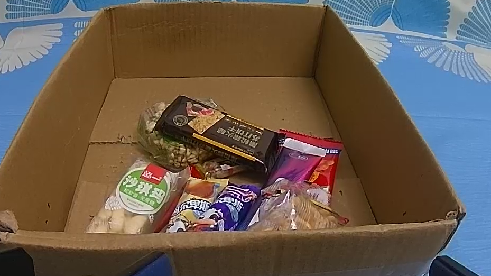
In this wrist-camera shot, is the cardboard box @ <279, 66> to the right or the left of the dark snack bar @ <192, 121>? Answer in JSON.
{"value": "right"}
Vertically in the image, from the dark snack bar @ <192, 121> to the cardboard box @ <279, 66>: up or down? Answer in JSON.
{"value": "up"}
